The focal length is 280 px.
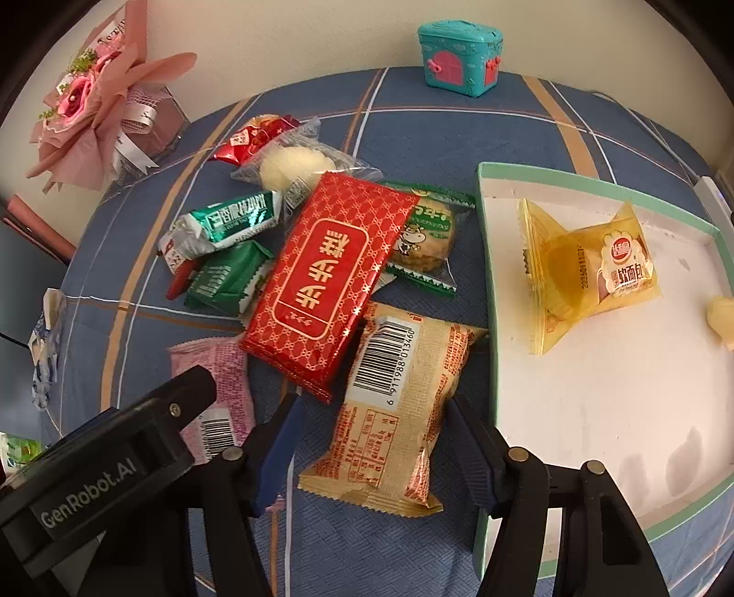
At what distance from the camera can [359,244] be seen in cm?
13.2

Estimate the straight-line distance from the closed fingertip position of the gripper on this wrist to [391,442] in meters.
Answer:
0.033

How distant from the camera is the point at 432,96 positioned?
0.724 feet

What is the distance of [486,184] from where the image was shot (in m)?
0.155

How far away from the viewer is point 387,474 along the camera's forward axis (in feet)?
0.314

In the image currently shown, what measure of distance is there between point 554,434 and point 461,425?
0.070 metres

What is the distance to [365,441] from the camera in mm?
101

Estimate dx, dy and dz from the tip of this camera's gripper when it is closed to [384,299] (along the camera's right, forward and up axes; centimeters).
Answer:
(0.6, 2.9, 5.0)

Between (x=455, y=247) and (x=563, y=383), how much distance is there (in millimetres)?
100

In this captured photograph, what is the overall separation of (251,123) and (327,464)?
0.871 ft

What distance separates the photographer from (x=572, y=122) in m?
0.178

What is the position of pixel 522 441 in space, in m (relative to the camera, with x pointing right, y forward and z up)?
(0.076, 0.119, -0.059)

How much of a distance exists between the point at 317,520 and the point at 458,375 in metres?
0.108

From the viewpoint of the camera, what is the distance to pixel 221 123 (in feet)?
0.971

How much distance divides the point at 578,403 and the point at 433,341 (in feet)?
0.305

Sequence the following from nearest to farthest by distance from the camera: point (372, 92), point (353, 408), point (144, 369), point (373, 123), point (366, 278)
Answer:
1. point (353, 408)
2. point (366, 278)
3. point (144, 369)
4. point (373, 123)
5. point (372, 92)

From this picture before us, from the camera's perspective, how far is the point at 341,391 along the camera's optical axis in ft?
0.468

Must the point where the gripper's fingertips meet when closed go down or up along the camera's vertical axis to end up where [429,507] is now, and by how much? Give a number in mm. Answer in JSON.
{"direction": "down", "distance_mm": 40}

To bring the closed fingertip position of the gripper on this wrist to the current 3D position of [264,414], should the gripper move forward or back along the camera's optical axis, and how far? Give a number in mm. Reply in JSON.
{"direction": "forward", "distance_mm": 20}

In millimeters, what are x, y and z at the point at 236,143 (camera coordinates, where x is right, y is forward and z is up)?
(-114, 183, 151)

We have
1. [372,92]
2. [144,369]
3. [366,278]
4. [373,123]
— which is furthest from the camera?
[372,92]

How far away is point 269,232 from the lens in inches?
6.91

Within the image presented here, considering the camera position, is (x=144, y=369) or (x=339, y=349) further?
(x=144, y=369)

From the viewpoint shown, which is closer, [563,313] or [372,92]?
[563,313]

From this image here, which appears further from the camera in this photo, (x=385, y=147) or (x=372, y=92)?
(x=372, y=92)

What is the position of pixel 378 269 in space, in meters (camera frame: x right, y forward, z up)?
(0.003, 0.129, 0.025)

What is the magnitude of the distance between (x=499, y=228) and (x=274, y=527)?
8.93 inches
